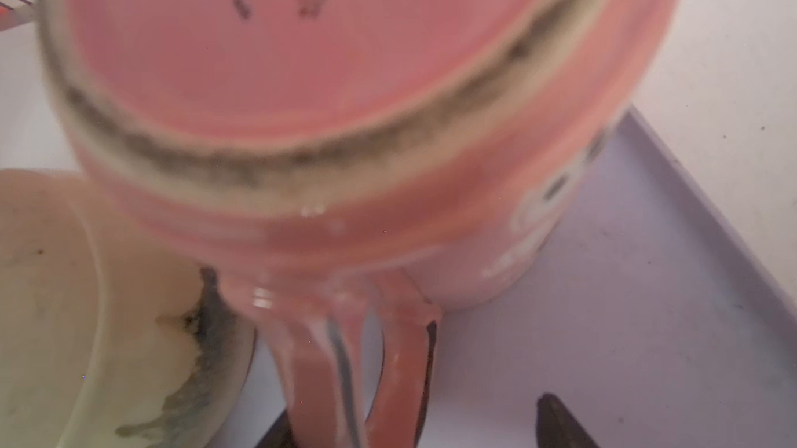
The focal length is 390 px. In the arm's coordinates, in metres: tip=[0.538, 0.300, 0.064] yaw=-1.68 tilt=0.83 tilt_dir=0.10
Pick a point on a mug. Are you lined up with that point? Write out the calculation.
Mug: pixel (66, 345)
Going straight down, the gripper lands at: (440, 394)
Offset right in the picture ≈ -0.069 m
Offset up in the picture ≈ 0.017 m
Picture right, in the arm's axes = (cos(yaw), sin(yaw)) = (cos(-1.68), sin(-1.68)) = (-0.109, -0.994)
Picture up, in the arm's axes = (-sin(yaw), cos(yaw)) = (0.994, -0.109)
Move = offset right × picture right + offset up × picture up = -0.069 × (-0.109, -0.994) + 0.017 × (0.994, -0.109) = (0.024, 0.067) m
Goal = tip + move = (0.538, 0.300) + (0.024, 0.067) = (0.562, 0.367) m
Length of the move = √(0.024² + 0.067²) = 0.071 m
Lined up (within 0.02 m)? 0.071 ≥ 0.02, so no
